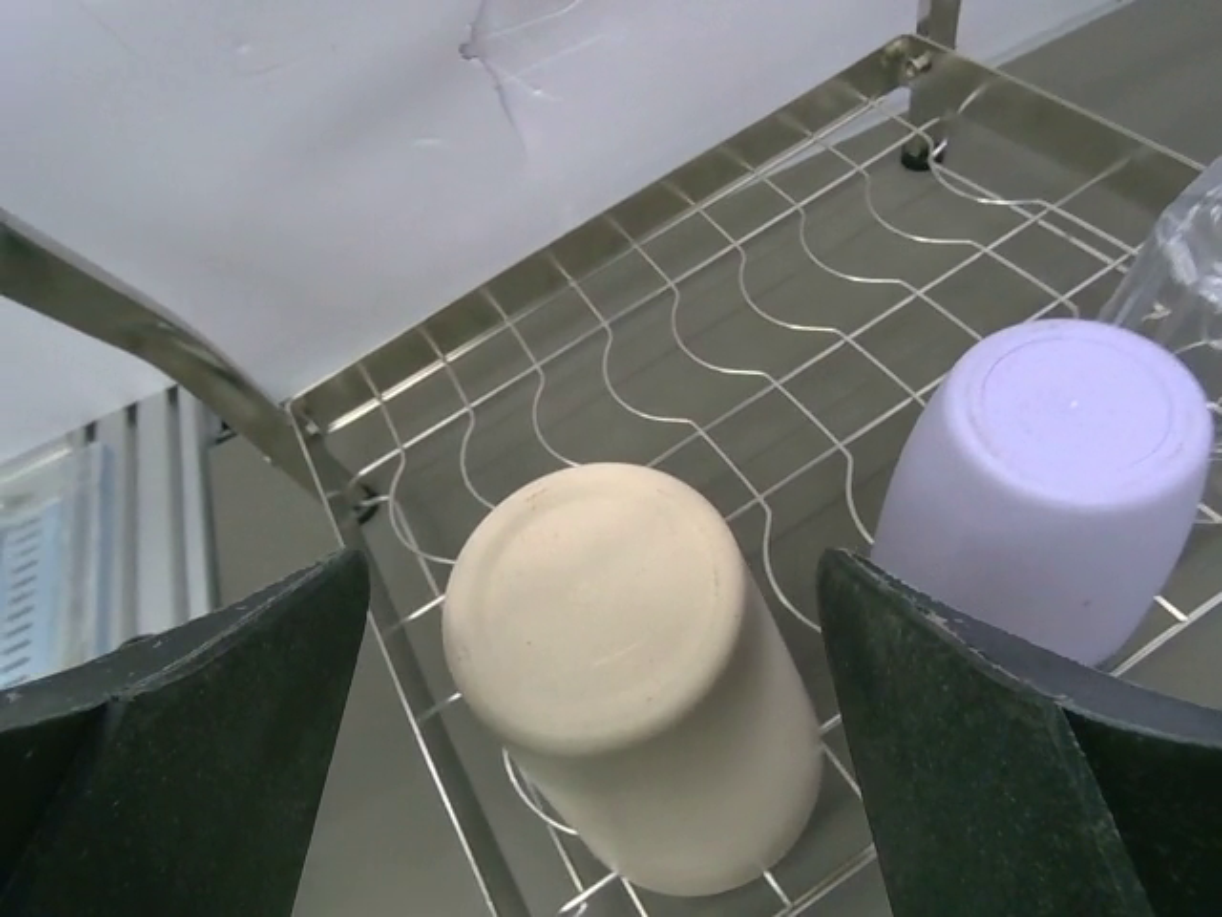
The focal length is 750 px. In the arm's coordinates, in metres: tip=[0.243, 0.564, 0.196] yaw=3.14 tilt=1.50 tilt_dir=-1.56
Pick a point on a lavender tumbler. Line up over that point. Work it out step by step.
Lavender tumbler: at (1051, 478)
Going straight down, the gripper lands at: (592, 566)
Offset right in the picture ≈ 0.096 m
Offset up in the picture ≈ 0.018 m
Picture right, in the arm's axes = (cos(yaw), sin(yaw)) = (cos(3.14), sin(3.14)) = (-1.000, 0.002)
Picture up, in the arm's axes = (-sin(yaw), cos(yaw)) = (-0.002, -1.000)
Move = offset right × picture right + offset up × picture up = 0.096 × (-1.000, 0.002) + 0.018 × (-0.002, -1.000) = (-0.096, -0.018) m
Goal = tip + move = (0.243, 0.564) + (-0.096, -0.018) = (0.147, 0.546) m
Distance to move = √((-0.096)² + (-0.018)²) = 0.098 m
Lined up to begin with (within 0.02 m)? 0.098 ≥ 0.02, so no
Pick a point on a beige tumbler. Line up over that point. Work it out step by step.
Beige tumbler: at (631, 688)
Going straight down, the gripper lands at: (592, 566)
Offset right in the picture ≈ 0.008 m
Offset up in the picture ≈ -0.025 m
Picture right, in the arm's axes = (cos(yaw), sin(yaw)) = (cos(3.14), sin(3.14)) = (-1.000, 0.002)
Picture up, in the arm's axes = (-sin(yaw), cos(yaw)) = (-0.002, -1.000)
Move = offset right × picture right + offset up × picture up = 0.008 × (-1.000, 0.002) + (-0.025) × (-0.002, -1.000) = (-0.008, 0.025) m
Goal = tip + move = (0.243, 0.564) + (-0.008, 0.025) = (0.235, 0.589) m
Distance to move = √((-0.008)² + 0.025²) = 0.026 m
Lined up to begin with (within 0.02 m)? 0.026 ≥ 0.02, so no
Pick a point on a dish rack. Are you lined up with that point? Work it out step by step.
Dish rack: at (764, 287)
Going straight down, the gripper lands at: (592, 566)
Offset right in the picture ≈ 0.055 m
Offset up in the picture ≈ 0.252 m
Picture right, in the arm's axes = (cos(yaw), sin(yaw)) = (cos(3.14), sin(3.14)) = (-1.000, 0.002)
Picture up, in the arm's axes = (-sin(yaw), cos(yaw)) = (-0.002, -1.000)
Move = offset right × picture right + offset up × picture up = 0.055 × (-1.000, 0.002) + 0.252 × (-0.002, -1.000) = (-0.056, -0.252) m
Goal = tip + move = (0.243, 0.564) + (-0.056, -0.252) = (0.187, 0.312) m
Distance to move = √((-0.056)² + (-0.252)²) = 0.258 m
Lined up (within 0.02 m)? 0.258 ≥ 0.02, so no
